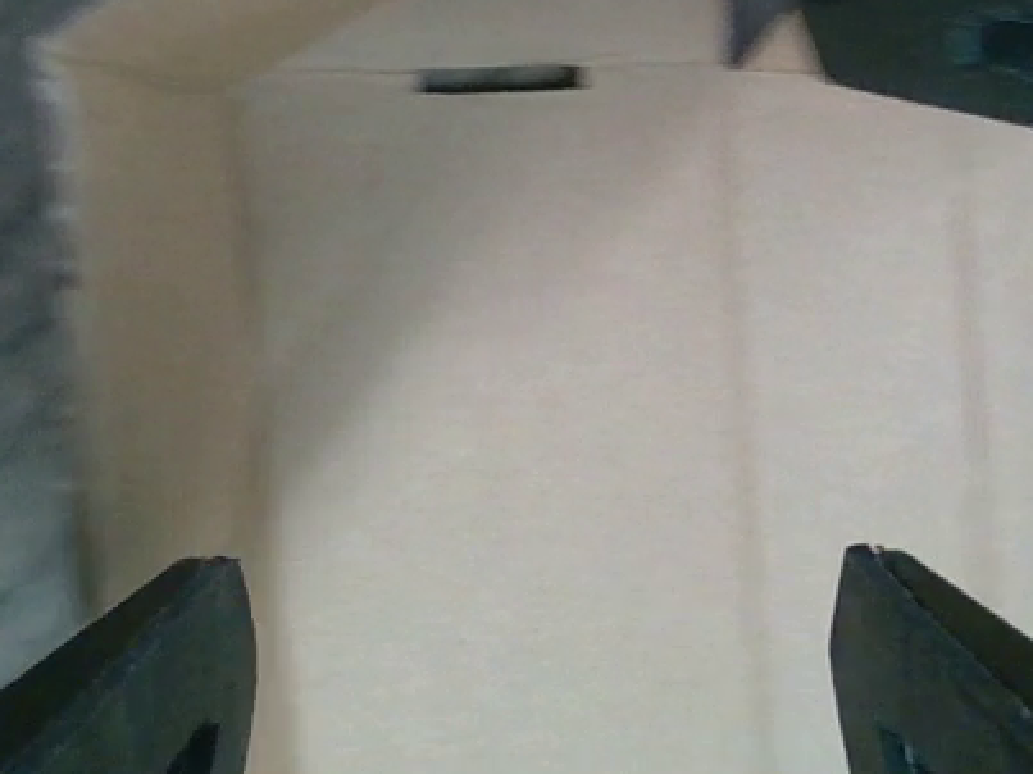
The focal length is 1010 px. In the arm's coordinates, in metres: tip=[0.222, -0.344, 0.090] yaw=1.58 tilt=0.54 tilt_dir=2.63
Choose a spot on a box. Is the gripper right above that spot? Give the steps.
Box: pixel (542, 365)
Going straight down, the gripper lands at: (410, 462)
Error right in the image ≈ 0.023 m
Error up in the image ≈ 0.016 m
Image right, in the arm's axes = (cos(yaw), sin(yaw)) = (cos(1.58), sin(1.58)) = (-0.009, 1.000)
Image up, in the arm's axes = (-sin(yaw), cos(yaw)) = (-1.000, -0.009)
Move = error right × image right + error up × image up = 0.023 × (-0.009, 1.000) + 0.016 × (-1.000, -0.009) = (-0.016, 0.023) m
Goal = tip + move = (0.222, -0.344) + (-0.016, 0.023) = (0.206, -0.321) m
Length of the move = √((-0.016)² + 0.023²) = 0.028 m
Lined up (within 0.02 m)? 0.028 ≥ 0.02, so no
